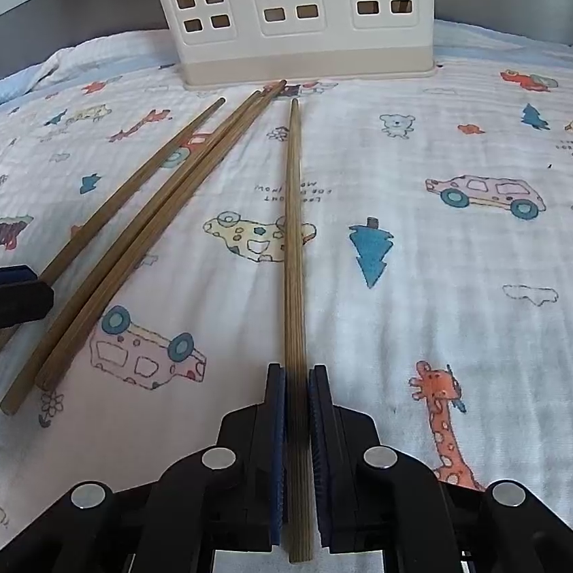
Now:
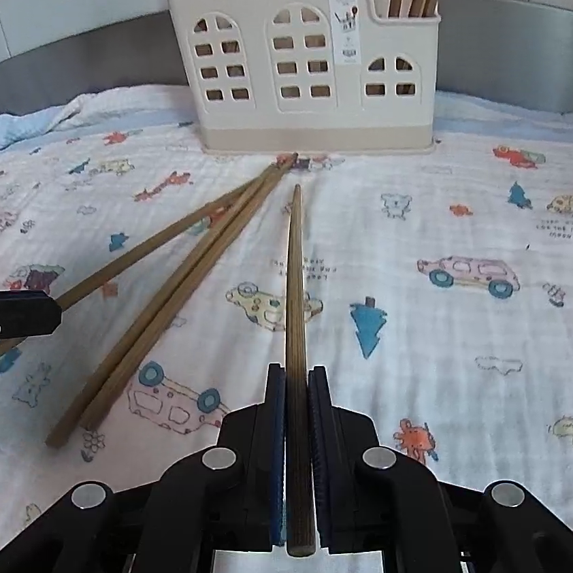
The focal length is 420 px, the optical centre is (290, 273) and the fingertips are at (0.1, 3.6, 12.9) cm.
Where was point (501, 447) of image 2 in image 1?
[542, 392]
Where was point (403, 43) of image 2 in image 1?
out of view
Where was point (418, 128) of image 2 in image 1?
[418, 49]
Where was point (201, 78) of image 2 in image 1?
[178, 9]
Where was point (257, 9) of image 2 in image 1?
out of view
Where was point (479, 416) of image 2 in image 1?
[512, 354]
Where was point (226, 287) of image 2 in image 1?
[203, 218]
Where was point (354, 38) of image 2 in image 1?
out of view
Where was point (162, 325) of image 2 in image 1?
[131, 265]
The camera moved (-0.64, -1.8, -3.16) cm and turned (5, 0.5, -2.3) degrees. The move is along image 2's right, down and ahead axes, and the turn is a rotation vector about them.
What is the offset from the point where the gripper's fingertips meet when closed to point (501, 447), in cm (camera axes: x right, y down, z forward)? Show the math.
Same point in image 1: (542, 392)
Lens distortion: large, but it has little effect on this depth
Without the rotation = (542, 392) rotated by (-5, -0.5, 2.3) degrees = (539, 442)
Parallax in x = 539 − 501 = 38 px
Pixels from centre = 539 − 290 = 249 px
Depth = (focal length × move right − pixels from centre × move ahead) ÷ parallax = (420 × (-0.64) − 249 × (-3.16)) ÷ 38 = (-268.8 − (-786.84)) ÷ 38 = 518.04 ÷ 38 = 13.6 cm
Right of the camera ≈ 8.1 cm
Down from the camera ≈ 6.7 cm
From the fingertips = (right, down, depth) − fingertips = (8.1, 6.7, 13.6) − (0.1, 3.6, 12.9) = (8.0, 3.1, 0.7) cm
Would the fingertips close on that exact spot? no
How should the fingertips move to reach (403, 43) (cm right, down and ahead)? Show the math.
Same point in image 1: out of view, so can't triangulate
Depth ≈ 24.5 cm
Right of the camera ≈ 7.6 cm
Down from the camera ≈ -15.5 cm
From the fingertips = (right, down, depth) − fingertips = (7.6, -15.5, 24.5) − (0.1, 3.6, 12.9) = (7.5, -19.1, 11.6) cm
Would the fingertips close on that exact spot? no
